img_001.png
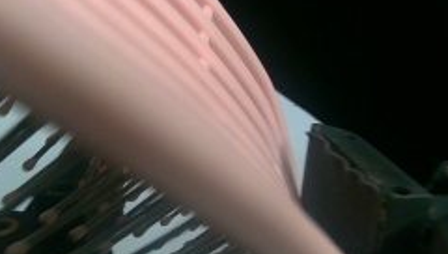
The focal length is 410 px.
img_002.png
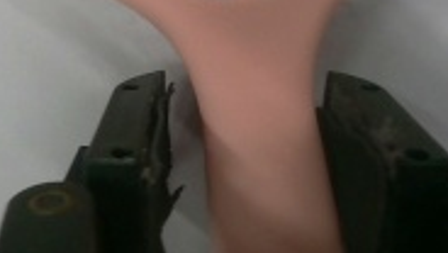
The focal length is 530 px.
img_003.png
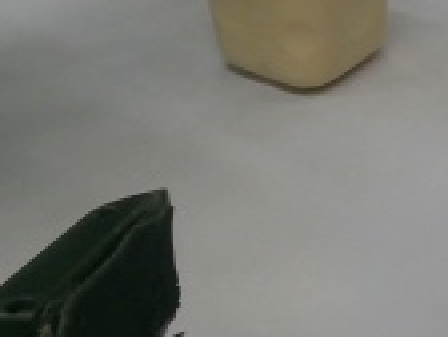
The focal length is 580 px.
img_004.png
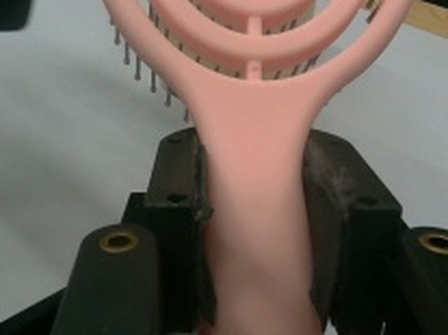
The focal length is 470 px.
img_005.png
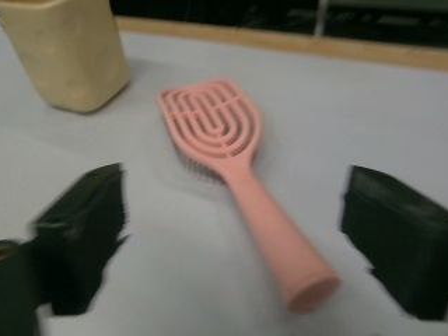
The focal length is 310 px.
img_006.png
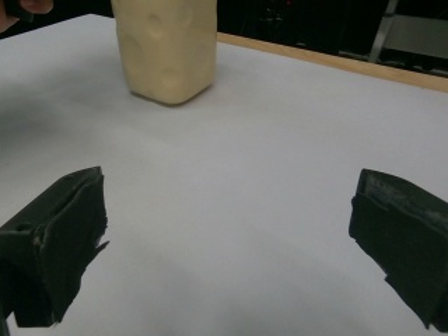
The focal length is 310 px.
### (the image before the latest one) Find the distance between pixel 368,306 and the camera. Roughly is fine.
About 17cm.

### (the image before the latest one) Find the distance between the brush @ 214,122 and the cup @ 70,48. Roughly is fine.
About 15cm apart.

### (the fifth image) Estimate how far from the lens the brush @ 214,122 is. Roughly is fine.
Close to 25cm.

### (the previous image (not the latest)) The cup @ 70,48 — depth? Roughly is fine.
Approximately 26cm.

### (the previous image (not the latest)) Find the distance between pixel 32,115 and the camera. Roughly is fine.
I'd estimate 32cm.

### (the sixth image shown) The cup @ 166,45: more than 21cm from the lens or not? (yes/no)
Yes.

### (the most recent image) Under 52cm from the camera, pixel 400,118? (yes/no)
Yes.

